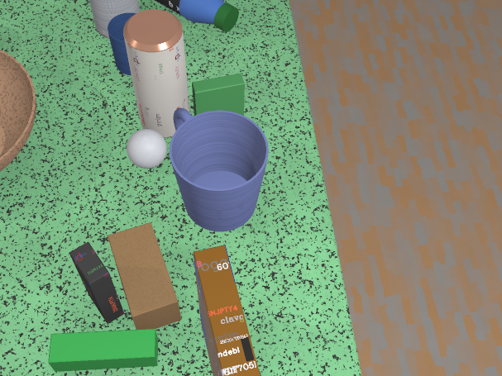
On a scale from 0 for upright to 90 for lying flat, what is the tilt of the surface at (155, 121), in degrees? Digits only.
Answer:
0
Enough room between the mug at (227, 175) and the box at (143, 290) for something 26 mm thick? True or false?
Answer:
True.
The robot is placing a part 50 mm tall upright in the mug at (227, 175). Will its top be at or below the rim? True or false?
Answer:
True.
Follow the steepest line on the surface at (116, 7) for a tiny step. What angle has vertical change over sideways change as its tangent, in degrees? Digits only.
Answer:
90
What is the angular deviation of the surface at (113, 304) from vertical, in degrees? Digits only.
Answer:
0
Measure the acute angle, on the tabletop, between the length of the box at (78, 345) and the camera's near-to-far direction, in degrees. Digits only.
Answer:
84
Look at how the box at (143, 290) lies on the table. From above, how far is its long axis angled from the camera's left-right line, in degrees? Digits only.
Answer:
69
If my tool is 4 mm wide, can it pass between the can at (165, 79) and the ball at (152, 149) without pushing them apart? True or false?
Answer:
True.
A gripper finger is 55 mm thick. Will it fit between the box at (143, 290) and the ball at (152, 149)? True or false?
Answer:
True.
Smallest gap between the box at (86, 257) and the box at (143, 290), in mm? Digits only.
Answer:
6
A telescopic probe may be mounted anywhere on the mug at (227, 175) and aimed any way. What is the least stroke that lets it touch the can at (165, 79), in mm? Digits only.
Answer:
12
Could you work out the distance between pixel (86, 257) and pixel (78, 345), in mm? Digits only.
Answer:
80
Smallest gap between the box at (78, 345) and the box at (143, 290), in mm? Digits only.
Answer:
4
